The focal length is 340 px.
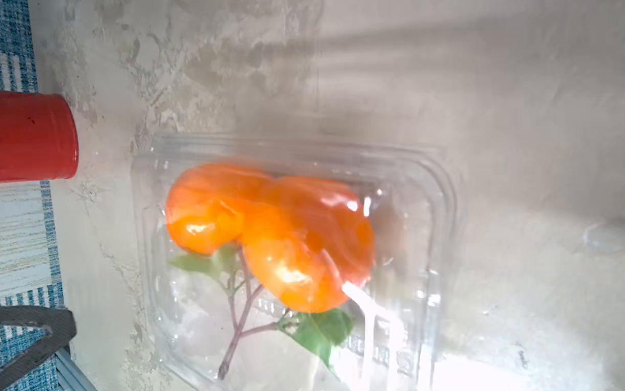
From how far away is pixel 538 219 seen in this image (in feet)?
0.470

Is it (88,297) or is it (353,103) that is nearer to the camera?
(353,103)

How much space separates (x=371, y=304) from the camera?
19.3cm

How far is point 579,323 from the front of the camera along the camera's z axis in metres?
0.137

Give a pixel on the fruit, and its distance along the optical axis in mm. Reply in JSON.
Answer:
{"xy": [297, 242], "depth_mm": 160}

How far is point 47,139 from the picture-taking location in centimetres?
37.5

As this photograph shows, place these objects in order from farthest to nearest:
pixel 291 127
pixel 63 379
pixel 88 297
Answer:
pixel 63 379, pixel 88 297, pixel 291 127

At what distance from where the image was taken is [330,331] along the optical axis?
8.34 inches

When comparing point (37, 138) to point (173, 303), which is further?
point (37, 138)

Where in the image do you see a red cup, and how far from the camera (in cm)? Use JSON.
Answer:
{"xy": [0, 139], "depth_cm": 34.4}

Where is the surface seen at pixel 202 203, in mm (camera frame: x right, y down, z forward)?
(-63, 5, 198)

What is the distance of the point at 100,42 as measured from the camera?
13.34 inches

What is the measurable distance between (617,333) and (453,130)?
0.098m

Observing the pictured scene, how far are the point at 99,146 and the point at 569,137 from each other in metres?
0.401

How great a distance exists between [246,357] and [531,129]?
0.236m

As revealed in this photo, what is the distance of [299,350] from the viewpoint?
0.229 meters

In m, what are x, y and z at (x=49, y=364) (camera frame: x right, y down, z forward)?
(-0.462, 0.277, 0.569)

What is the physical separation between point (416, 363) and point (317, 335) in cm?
6.6

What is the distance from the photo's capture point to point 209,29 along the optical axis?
0.812 feet
